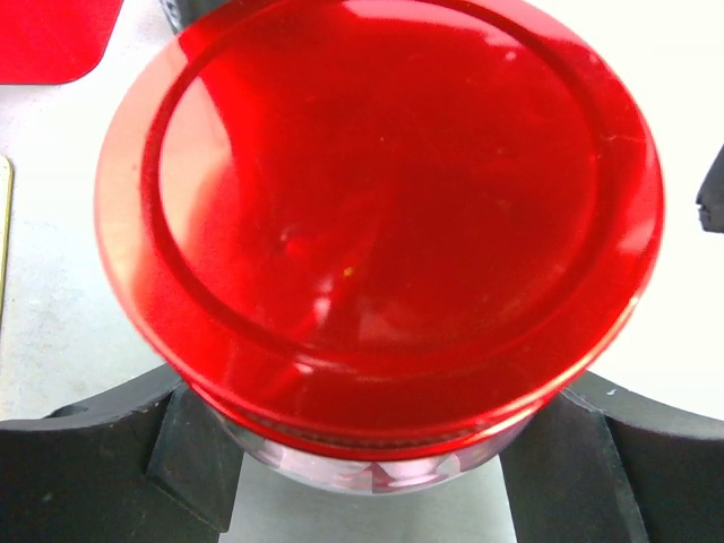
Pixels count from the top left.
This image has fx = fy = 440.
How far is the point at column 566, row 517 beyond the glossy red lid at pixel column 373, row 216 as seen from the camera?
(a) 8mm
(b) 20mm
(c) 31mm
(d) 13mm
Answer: (c)
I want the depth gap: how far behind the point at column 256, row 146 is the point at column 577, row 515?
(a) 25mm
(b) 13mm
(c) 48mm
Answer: (a)
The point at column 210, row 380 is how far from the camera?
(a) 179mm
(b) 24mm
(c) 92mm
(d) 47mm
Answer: (d)
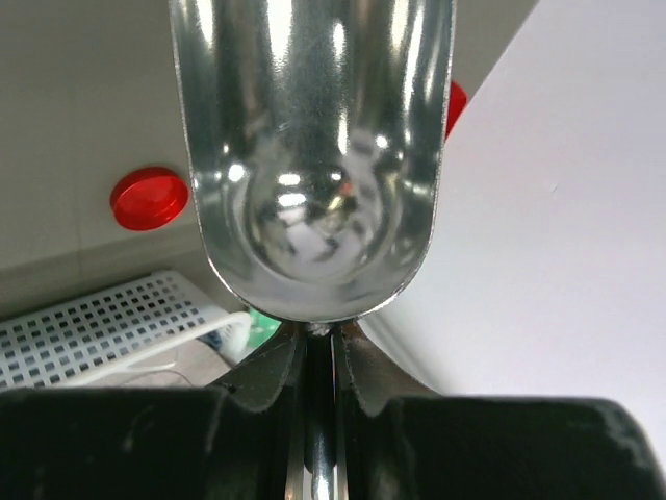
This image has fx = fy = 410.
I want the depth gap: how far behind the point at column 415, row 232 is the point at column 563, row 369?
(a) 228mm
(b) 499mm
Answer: (b)
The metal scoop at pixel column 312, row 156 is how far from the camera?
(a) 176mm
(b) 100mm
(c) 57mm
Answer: (b)
